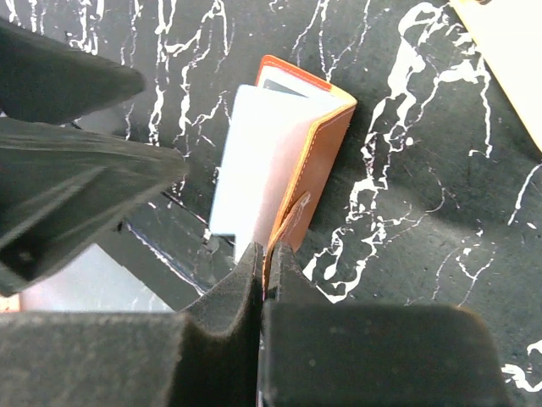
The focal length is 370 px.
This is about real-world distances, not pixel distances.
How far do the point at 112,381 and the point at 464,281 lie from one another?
23.0 centimetres

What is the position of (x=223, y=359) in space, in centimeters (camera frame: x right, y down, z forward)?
(-0.6, 2.0, 4.8)

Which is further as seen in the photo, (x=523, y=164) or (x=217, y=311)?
(x=523, y=164)

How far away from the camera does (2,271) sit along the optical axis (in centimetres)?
13.5

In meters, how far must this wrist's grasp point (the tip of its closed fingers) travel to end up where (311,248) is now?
0.13

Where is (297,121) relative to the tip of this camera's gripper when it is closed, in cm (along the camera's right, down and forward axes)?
(1.5, -6.3, 4.9)

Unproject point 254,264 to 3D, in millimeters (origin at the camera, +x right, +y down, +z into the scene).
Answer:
(-5, 19, 115)

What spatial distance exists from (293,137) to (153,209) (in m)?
0.23

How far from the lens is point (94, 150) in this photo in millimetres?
140

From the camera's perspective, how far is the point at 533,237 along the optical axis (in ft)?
0.62

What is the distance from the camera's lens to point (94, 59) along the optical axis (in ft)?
0.69

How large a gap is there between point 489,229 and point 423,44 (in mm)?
110

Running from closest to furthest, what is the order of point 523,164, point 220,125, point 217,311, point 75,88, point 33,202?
point 217,311, point 33,202, point 523,164, point 75,88, point 220,125

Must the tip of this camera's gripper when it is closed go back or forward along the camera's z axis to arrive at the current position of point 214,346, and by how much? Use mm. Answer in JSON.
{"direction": "back", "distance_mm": 105}

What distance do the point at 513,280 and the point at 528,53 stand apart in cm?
12.1

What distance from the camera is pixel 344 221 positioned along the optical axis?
255mm

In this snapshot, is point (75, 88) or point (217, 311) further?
point (75, 88)

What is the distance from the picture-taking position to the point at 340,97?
0.22 metres

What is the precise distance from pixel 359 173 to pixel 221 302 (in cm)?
17.6

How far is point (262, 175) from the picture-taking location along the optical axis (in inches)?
8.03

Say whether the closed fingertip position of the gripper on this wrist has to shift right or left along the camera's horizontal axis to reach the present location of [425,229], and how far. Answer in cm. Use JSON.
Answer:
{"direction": "right", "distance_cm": 9.6}

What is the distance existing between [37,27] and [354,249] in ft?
1.41

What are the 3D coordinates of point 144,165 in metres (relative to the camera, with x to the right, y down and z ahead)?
(-0.052, -0.016, 0.155)

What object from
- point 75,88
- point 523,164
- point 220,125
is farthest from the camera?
point 220,125

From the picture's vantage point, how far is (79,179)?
143 millimetres

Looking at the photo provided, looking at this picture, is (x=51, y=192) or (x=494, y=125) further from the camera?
(x=494, y=125)

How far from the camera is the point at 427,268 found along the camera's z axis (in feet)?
0.75
